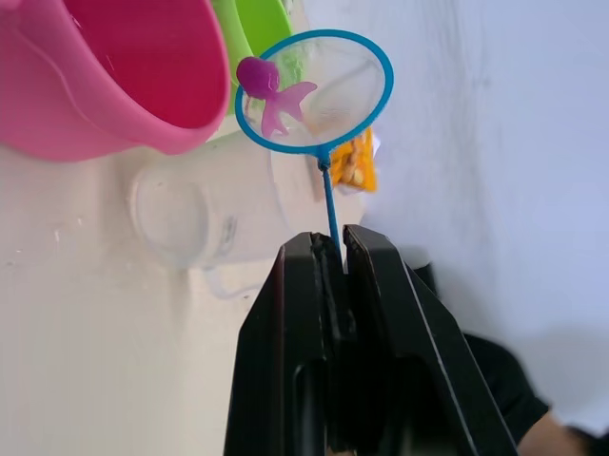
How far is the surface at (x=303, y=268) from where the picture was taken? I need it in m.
roughly 0.072 metres

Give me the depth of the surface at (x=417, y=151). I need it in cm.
roughly 77.3 centimetres

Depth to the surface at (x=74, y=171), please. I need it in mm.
roughly 219 millimetres

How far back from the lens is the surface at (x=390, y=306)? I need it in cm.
roughly 6.2 centimetres

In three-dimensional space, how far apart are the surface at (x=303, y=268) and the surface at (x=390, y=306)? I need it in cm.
roughly 1.8 centimetres

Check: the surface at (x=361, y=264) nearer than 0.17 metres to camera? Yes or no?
yes

